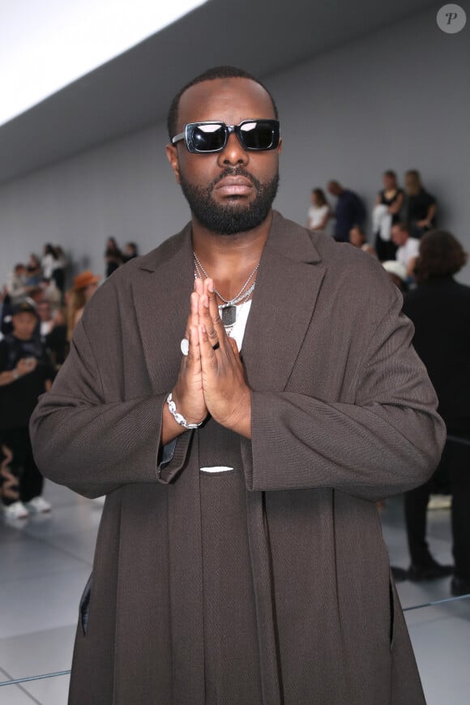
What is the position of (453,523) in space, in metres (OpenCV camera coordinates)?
(1.15, 0.90, 4.96)

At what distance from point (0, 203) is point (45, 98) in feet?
39.0

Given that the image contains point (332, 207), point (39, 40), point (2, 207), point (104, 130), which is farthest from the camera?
point (2, 207)

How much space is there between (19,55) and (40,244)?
13575 mm

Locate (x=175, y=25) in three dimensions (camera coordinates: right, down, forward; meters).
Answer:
(-0.78, -4.29, 12.38)

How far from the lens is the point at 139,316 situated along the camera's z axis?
5.95 ft

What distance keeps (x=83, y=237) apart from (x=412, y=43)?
11.9 metres

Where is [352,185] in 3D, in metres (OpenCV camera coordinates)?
(1.78, -2.53, 14.32)

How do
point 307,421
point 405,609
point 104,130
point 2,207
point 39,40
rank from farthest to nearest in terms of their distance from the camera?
point 2,207 > point 104,130 > point 39,40 > point 405,609 > point 307,421

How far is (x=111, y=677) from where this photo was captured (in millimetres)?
1779

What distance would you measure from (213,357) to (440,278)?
3.67 m

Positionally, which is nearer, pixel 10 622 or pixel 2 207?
pixel 10 622

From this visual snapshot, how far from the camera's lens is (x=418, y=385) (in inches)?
64.4

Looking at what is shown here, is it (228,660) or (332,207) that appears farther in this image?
(332,207)

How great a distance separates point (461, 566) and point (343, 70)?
35.7ft

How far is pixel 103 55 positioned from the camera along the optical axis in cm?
1341

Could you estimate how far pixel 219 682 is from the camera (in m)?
1.67

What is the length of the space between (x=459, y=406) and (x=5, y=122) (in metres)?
15.4

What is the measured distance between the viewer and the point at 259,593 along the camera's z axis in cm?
164

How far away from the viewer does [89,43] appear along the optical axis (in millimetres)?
12898

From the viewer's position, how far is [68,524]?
18.6ft

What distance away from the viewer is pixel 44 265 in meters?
23.7
